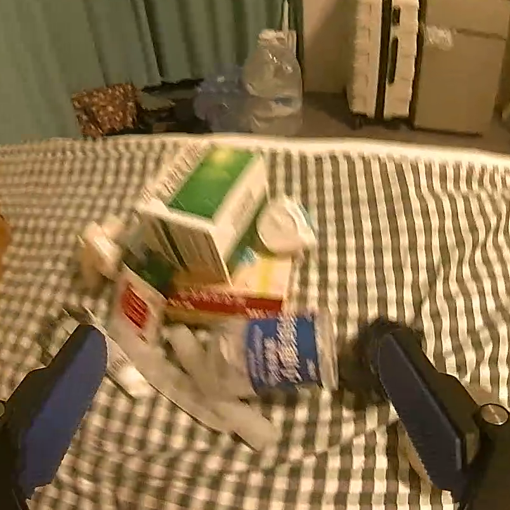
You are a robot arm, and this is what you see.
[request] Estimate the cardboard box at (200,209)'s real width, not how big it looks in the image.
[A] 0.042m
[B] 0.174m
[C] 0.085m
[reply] [C] 0.085m
